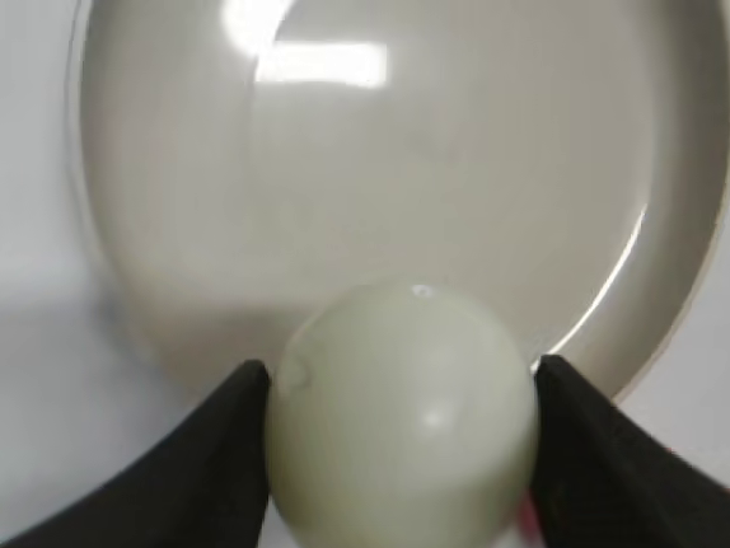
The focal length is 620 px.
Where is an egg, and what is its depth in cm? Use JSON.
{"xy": [401, 439], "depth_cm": 9.5}
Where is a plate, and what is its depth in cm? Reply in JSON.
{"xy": [661, 267], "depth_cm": 21.7}
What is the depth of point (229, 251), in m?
0.191
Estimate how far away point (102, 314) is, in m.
0.188
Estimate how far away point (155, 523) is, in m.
0.069
